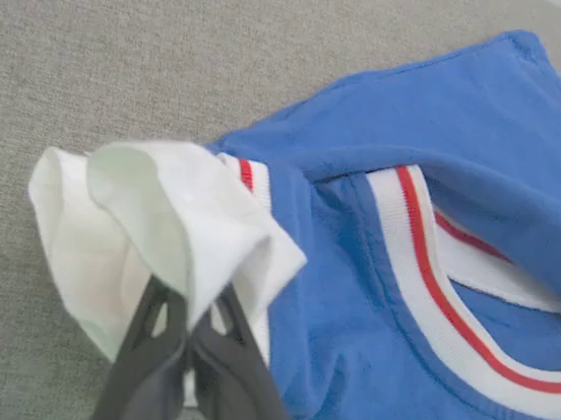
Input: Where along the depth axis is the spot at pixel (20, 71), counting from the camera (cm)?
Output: 17.2 centimetres
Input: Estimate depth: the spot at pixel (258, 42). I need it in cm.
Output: 24.2 centimetres
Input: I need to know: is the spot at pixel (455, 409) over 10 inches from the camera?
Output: Nope
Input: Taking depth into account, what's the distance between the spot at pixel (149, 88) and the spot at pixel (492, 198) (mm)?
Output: 144 millimetres
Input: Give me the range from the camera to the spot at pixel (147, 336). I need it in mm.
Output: 80 millimetres
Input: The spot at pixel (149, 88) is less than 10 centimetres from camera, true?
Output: Nope
